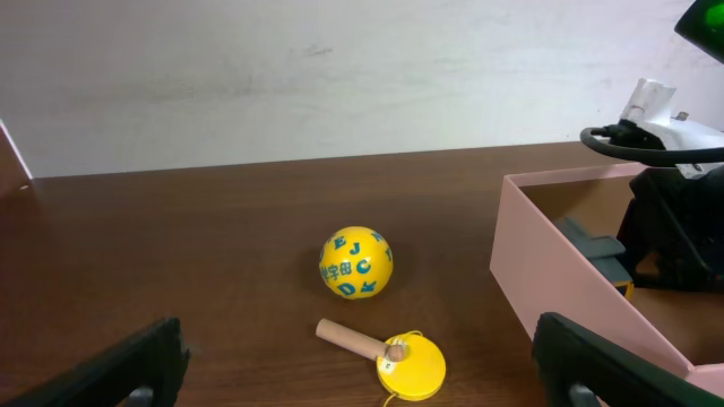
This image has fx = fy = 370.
Give the position of the wooden handle in the camera frame (x right, y up, z backward), in centimetres.
Answer: [-2.4, -10.1, -28.7]
in camera coordinates (x right, y up, z backward), what is the position of the yellow lettered ball? use centimetres.
Answer: [-0.7, -4.7, -32.0]
How many centimetres is the disc from the camera along each axis? The axes are x right, y up, z backward; give signed x, y, z.
Answer: [3.3, -12.1, -25.5]
